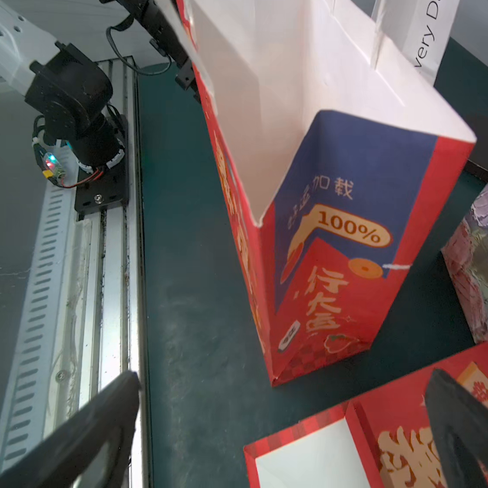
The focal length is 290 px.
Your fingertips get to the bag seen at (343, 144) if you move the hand 25 millimeters to the right, 61 millimeters up and 57 millimeters forward.
